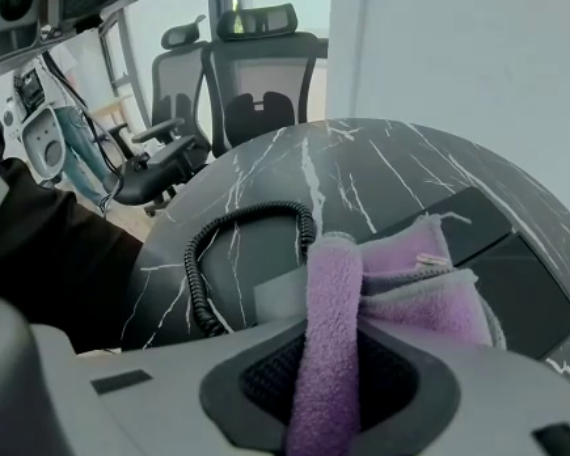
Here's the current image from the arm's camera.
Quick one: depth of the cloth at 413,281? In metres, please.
0.089 m
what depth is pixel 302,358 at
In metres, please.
0.086 m
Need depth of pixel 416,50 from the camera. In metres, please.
0.431 m
